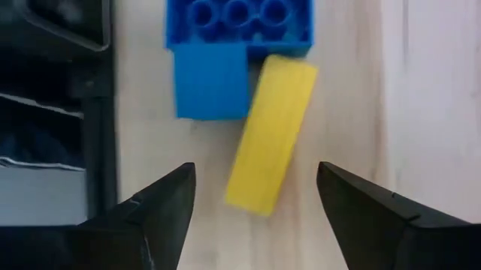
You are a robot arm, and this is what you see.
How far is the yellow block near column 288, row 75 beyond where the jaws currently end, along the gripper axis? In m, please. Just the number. 0.016
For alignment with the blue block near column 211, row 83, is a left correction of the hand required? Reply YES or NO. YES
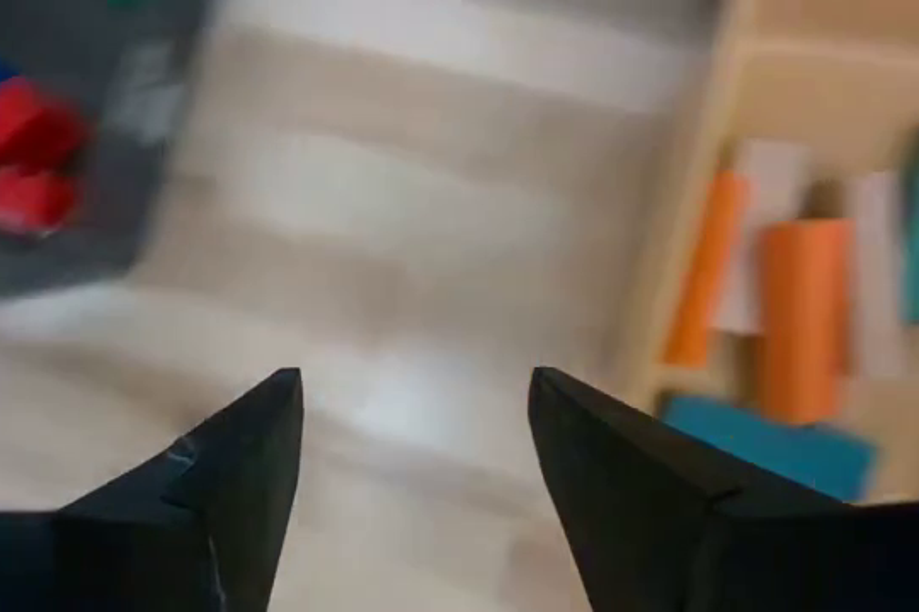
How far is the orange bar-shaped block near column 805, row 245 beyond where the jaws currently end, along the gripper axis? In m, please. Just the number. 0.095
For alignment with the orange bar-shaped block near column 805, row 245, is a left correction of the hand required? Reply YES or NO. NO
